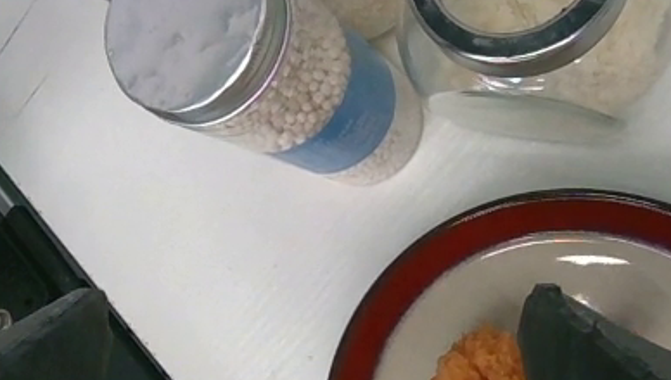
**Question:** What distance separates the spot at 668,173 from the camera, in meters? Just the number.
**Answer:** 0.300

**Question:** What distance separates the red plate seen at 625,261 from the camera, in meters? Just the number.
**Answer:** 0.293

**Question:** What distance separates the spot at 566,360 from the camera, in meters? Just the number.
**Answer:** 0.122

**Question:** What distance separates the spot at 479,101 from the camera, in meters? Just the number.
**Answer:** 0.256

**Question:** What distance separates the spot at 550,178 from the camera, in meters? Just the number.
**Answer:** 0.317

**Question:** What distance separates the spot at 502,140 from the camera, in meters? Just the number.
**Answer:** 0.328

